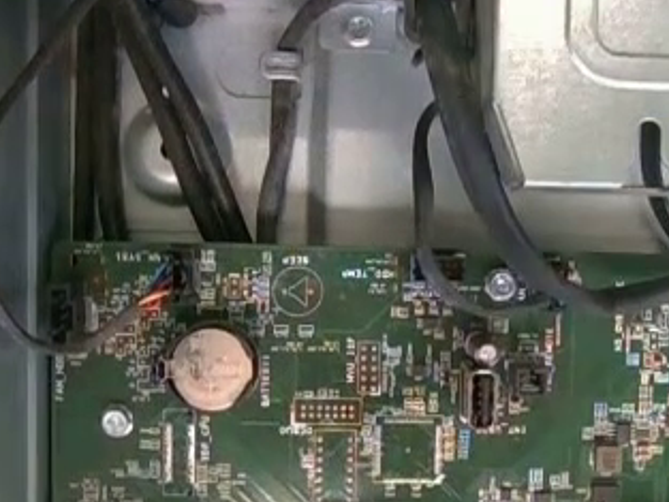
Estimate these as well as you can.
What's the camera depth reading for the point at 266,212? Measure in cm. 22.5cm
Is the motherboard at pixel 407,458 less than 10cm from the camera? no
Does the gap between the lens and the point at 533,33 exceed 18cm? no
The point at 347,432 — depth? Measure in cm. 21.3cm
